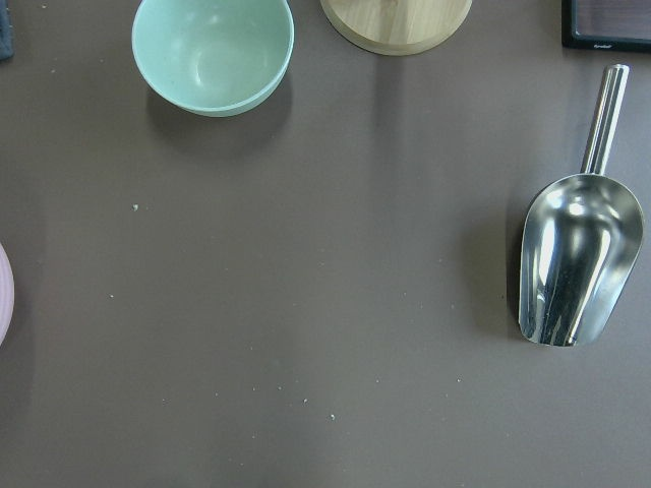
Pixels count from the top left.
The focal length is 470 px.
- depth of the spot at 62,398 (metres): 0.41
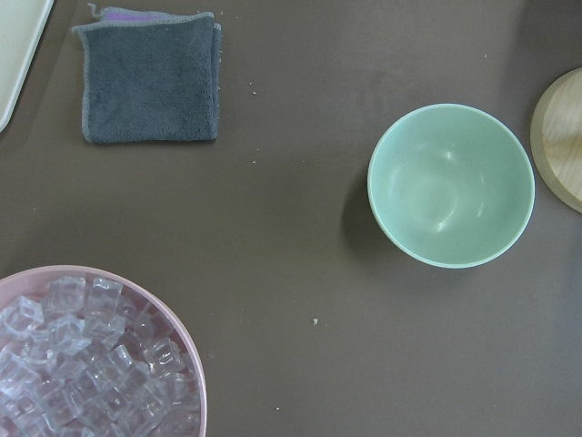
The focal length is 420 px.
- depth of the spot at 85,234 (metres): 0.39
